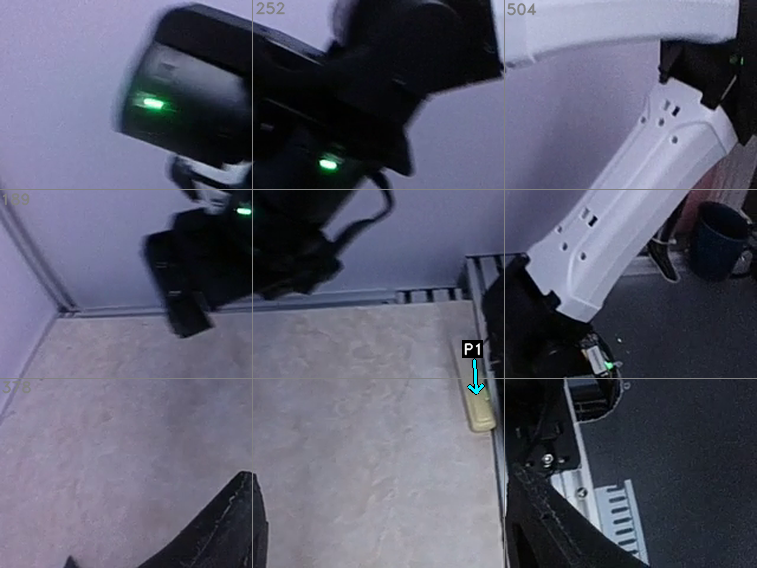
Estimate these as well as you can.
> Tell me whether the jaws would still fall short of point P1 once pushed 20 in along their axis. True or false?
False
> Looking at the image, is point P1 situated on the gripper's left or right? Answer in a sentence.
Point P1 lies to the gripper's right.
